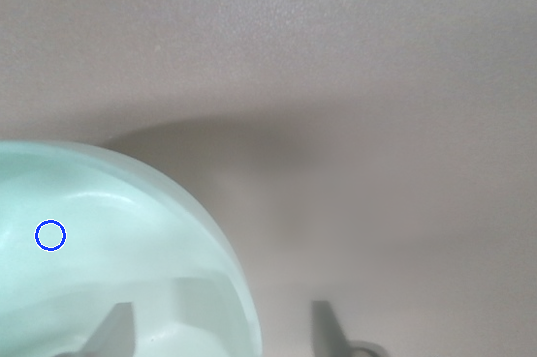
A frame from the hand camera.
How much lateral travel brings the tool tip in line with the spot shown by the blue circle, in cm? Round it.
left by 7 centimeters

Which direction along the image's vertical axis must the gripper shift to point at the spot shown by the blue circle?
up

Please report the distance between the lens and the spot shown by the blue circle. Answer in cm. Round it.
16 centimeters

